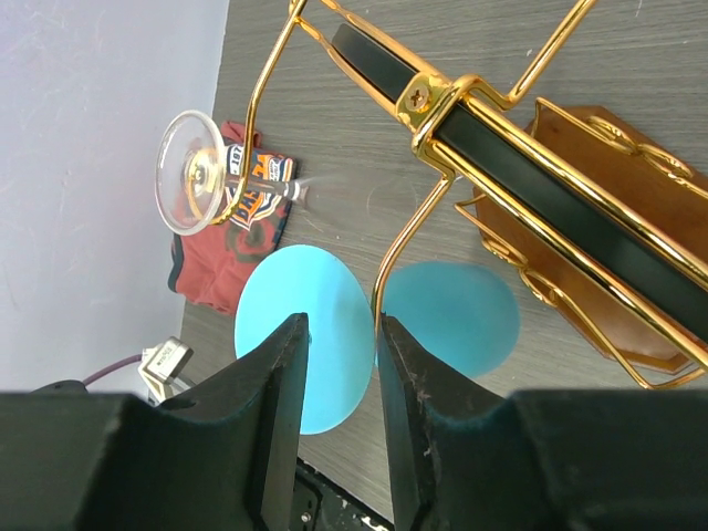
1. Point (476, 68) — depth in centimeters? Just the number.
41.1
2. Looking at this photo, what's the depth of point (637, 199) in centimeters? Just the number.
32.1
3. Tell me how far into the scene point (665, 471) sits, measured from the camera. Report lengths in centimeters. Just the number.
3.1
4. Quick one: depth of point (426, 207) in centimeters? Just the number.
15.6
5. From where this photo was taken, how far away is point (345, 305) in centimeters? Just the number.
16.0
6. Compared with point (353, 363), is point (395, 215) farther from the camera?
Yes
